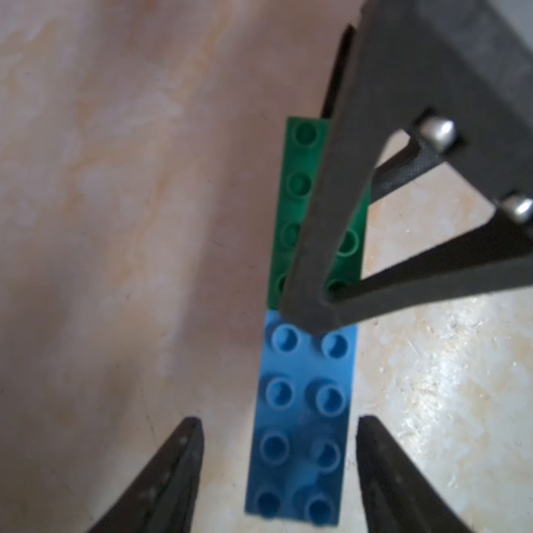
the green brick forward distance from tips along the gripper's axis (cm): 4.8
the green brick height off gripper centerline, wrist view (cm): up by 7.9
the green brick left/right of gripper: right
